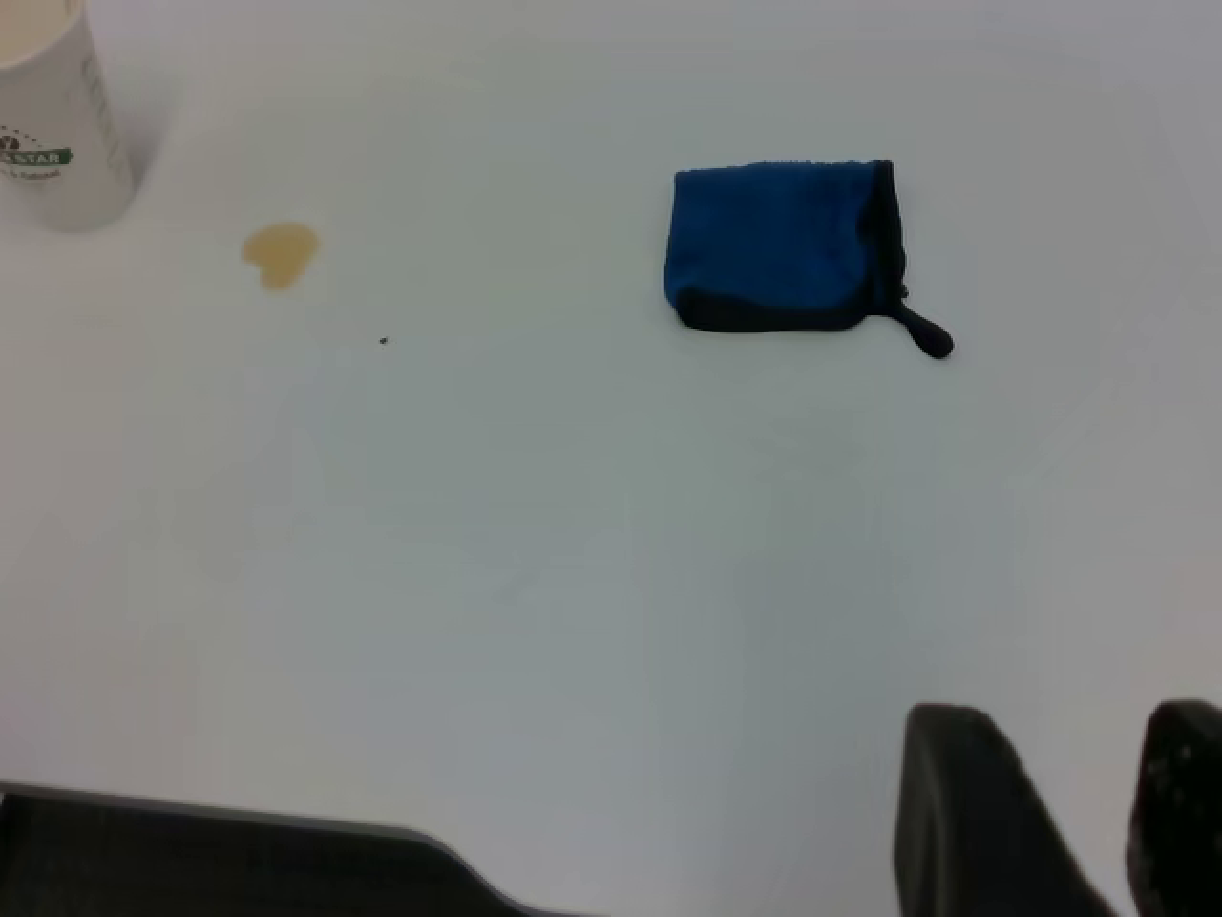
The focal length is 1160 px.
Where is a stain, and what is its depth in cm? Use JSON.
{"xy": [279, 253], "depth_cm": 63.6}
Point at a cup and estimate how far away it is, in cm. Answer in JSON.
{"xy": [58, 115], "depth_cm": 58.1}
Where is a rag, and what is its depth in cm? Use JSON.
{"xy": [772, 243], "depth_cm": 62.2}
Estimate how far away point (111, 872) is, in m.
0.46
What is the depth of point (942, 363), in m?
0.59
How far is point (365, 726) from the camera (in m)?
0.49
